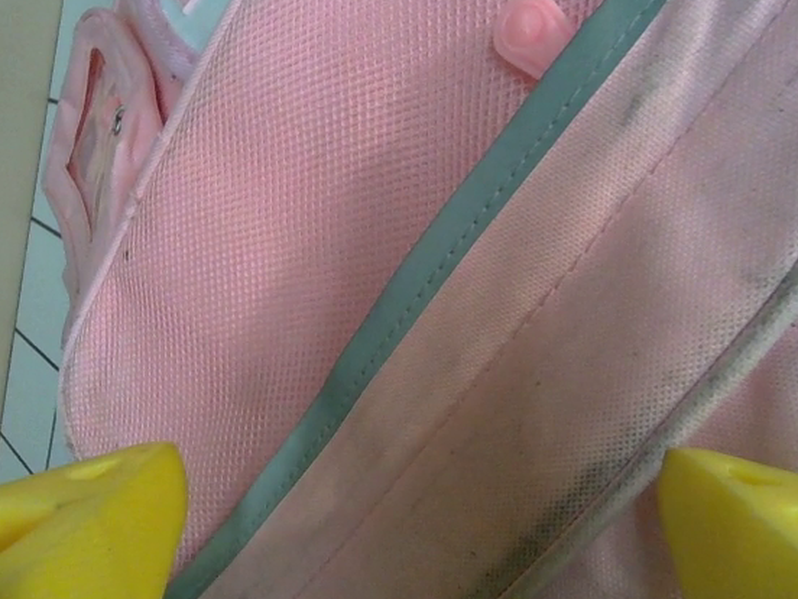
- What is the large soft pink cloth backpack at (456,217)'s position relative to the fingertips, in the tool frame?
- 0.7 cm right, 2.9 cm up, 4.3 cm forward
